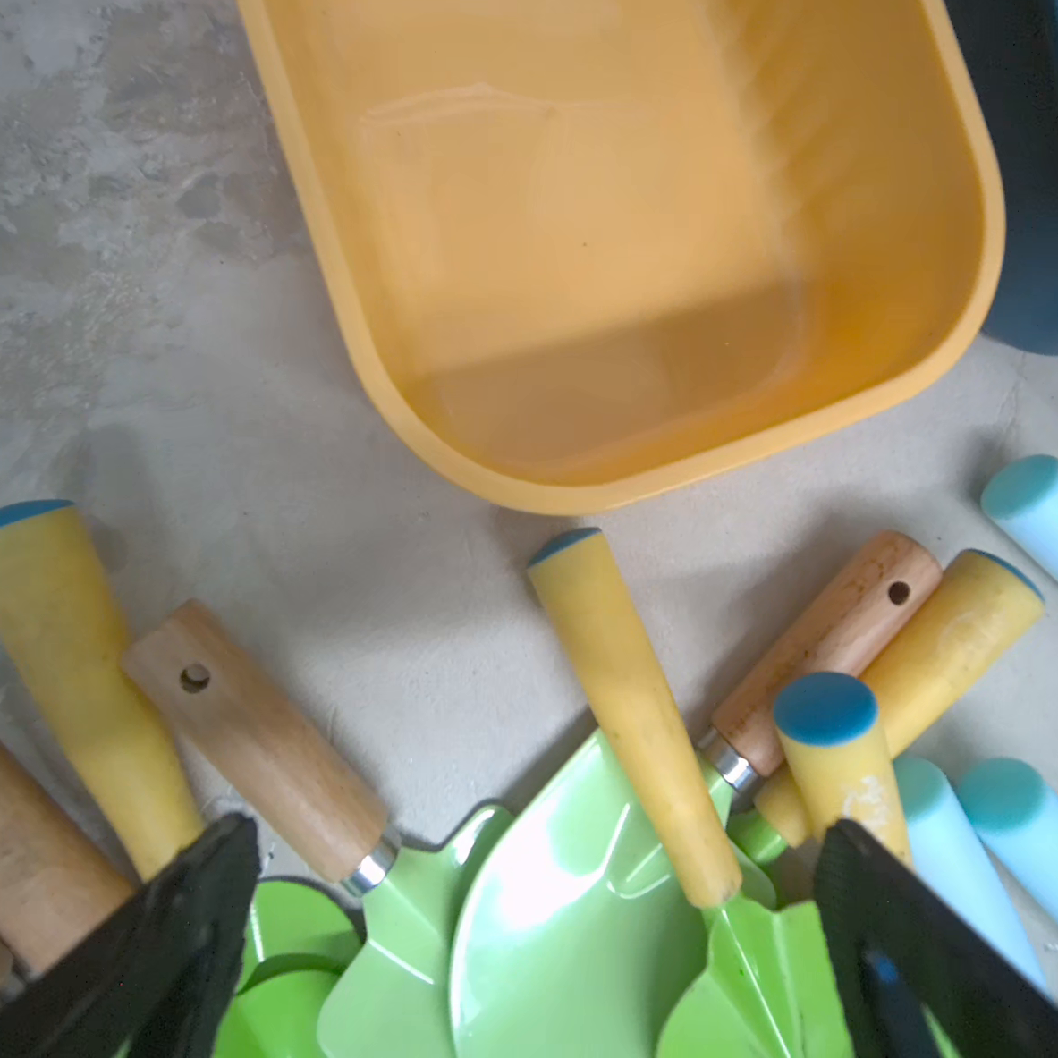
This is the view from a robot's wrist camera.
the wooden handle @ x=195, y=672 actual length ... 77 millimetres
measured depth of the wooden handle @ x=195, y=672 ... 155 millimetres
